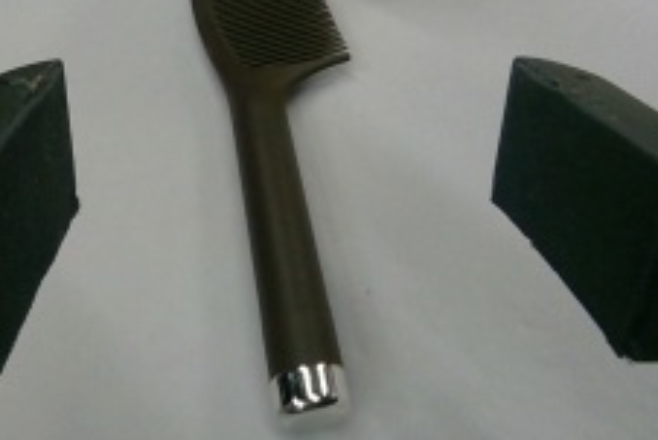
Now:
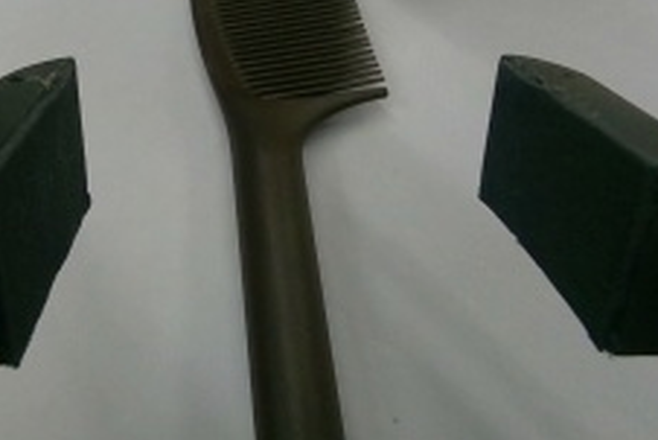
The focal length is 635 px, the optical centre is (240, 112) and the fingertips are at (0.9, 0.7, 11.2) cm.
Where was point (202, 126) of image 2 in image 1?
[206, 100]
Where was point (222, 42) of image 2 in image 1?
[219, 33]
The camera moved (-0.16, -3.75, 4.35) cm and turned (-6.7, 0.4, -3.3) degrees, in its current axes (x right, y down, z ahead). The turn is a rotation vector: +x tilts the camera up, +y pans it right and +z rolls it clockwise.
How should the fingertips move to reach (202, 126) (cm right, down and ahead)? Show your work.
Match in image 1: (206, 100)
Lens distortion: small
With the camera's turn undone = (206, 100) rotated by (6.7, -0.4, 3.3) degrees = (204, 23)
Parallax in y = 23 - 126 = -103 px
Pixels from centre = 23 - 112 = -89 px
Depth = (focal length * move down - pixels from centre * move ahead) / parallax = (635 * (-3.75) - (-89) * 4.35) / (-103) = (-2381.25 - (-387.15)) / (-103) = -1994.1 / (-103) = 19.4 cm
Right of the camera = (x - centre x) * depth / focal length = (202 - 240) * 19.4 / 635 = -1.2 cm
Down from the camera = (y - centre y) * depth / focal length = (126 - 112) * 19.4 / 635 = 0.4 cm
Offset = (right, down, depth) - fingertips = (-1.2, 0.4, 19.4) - (0.9, 0.7, 11.2) = (-2.1, -0.3, 8.2) cm
Would the fingertips close on that exact spot? no
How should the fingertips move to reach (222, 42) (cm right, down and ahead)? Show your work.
Match in image 1: (219, 33)
Lens distortion: small
With the camera's turn undone = (219, 33) rotated by (6.7, -0.4, 3.3) degrees = (221, -45)
Parallax in y = -45 - 42 = -87 px
Pixels from centre = -45 - 112 = -157 px
Depth = (focal length * move down - pixels from centre * move ahead) / parallax = (635 * (-3.75) - (-157) * 4.35) / (-87) = (-2381.25 - (-682.95)) / (-87) = -1698.3 / (-87) = 19.5 cm
Right of the camera = (x - centre x) * depth / focal length = (222 - 240) * 19.5 / 635 = -0.6 cm
Down from the camera = (y - centre y) * depth / focal length = (42 - 112) * 19.5 / 635 = -2.1 cm
Offset = (right, down, depth) - fingertips = (-0.6, -2.1, 19.5) - (0.9, 0.7, 11.2) = (-1.5, -2.8, 8.3) cm
Would the fingertips close on that exact spot? no
